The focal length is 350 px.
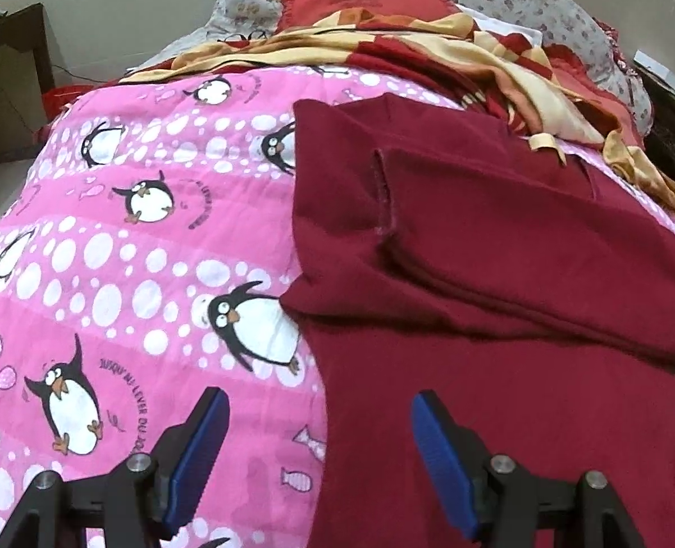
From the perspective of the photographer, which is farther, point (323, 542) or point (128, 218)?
point (128, 218)

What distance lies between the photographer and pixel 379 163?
0.20 meters

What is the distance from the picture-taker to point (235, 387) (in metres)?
0.15

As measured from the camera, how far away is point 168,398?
0.467ft

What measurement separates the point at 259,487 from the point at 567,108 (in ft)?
1.52

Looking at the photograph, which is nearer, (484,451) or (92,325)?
(484,451)

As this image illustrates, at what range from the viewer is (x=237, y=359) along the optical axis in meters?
0.16

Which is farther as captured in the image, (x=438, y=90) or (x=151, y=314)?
(x=438, y=90)

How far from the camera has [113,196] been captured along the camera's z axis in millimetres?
195

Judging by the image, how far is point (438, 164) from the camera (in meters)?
0.22

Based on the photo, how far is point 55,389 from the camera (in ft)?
0.40

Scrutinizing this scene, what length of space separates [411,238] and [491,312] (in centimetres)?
6.5

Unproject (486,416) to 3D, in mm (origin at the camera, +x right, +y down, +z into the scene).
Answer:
(77, 71, 153)

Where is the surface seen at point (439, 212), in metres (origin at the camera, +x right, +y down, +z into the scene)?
(0.067, -0.041, 0.218)

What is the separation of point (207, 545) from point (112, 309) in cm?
13.0

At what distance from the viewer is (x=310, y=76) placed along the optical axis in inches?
11.05

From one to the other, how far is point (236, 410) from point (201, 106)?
0.24 metres

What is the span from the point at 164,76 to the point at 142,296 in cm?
28.6

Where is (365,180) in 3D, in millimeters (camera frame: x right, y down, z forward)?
(17, -55, 197)

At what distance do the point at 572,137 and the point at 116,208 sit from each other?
1.519 feet

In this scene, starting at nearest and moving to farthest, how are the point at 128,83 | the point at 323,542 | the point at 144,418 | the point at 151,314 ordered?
the point at 323,542 → the point at 144,418 → the point at 151,314 → the point at 128,83

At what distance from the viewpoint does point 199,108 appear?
0.25 meters

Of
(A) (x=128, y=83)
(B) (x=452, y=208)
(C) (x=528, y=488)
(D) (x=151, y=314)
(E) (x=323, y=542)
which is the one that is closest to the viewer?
(C) (x=528, y=488)
